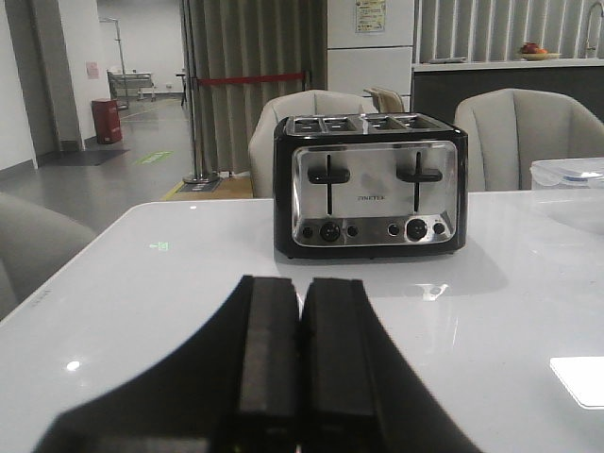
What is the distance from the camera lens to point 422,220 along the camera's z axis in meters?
0.619

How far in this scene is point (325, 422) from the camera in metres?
0.070

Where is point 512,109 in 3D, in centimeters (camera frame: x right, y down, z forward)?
(63.0, -28.9, 139.8)

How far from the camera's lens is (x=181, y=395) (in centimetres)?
6.9

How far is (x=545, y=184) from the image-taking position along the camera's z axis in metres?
0.799

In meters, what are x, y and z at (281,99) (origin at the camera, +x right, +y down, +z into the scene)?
(-0.071, -0.357, 1.560)

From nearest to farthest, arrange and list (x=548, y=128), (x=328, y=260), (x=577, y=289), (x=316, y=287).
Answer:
(x=316, y=287), (x=577, y=289), (x=328, y=260), (x=548, y=128)

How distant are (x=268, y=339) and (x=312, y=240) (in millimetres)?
526

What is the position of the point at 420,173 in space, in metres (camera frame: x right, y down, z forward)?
(0.152, -0.042, 0.597)

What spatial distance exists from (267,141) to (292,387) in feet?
4.437

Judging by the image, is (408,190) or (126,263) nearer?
(408,190)

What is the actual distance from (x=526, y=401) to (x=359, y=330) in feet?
1.169

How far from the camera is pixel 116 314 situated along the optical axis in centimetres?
52.7

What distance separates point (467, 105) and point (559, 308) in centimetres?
96.6

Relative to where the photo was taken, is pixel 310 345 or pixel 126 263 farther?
pixel 126 263

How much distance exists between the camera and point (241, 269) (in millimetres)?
630

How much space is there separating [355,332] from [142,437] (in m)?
0.046

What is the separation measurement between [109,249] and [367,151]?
421mm

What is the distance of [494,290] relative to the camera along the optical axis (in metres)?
0.553

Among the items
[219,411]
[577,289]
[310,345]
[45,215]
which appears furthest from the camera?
[45,215]

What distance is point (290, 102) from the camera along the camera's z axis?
1.549 meters

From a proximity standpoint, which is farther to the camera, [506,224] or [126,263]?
[506,224]

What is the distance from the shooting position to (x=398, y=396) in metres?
0.075
